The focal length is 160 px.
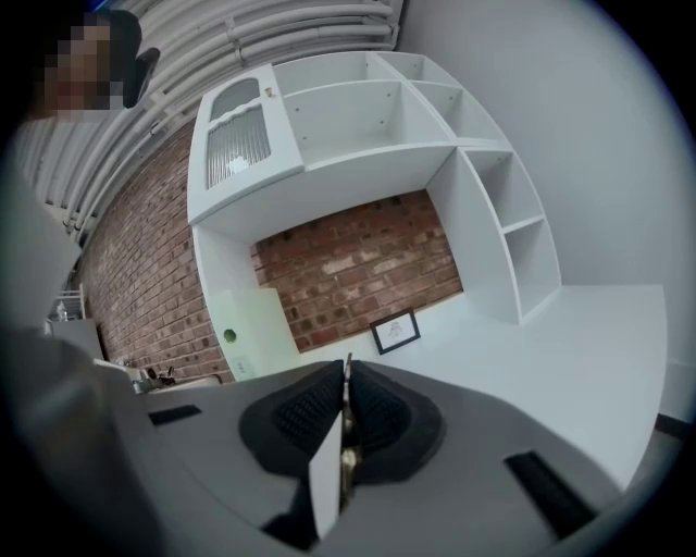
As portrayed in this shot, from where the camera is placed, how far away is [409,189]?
1.793 feet

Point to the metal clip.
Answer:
(349,455)

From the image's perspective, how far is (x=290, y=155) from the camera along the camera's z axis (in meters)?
0.283

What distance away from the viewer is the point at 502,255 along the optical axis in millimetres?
332

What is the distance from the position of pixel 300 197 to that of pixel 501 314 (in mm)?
660

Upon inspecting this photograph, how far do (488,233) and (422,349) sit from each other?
1.241 feet

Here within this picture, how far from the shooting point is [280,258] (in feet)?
1.973

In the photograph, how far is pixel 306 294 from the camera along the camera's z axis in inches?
23.76

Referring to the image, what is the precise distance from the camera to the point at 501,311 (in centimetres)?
38.0

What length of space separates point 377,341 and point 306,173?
499 mm

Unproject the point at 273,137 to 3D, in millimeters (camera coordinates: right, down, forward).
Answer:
(-179, -327, 287)

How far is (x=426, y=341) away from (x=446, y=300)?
0.169m

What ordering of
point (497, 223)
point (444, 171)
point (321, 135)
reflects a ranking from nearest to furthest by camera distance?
1. point (497, 223)
2. point (444, 171)
3. point (321, 135)

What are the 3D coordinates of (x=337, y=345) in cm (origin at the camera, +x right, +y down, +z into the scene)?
(-4.7, 22.0, 52.9)

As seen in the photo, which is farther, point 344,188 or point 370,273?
point 370,273

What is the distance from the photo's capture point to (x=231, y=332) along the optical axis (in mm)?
267

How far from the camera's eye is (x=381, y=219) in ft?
2.038

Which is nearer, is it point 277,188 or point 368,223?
point 277,188
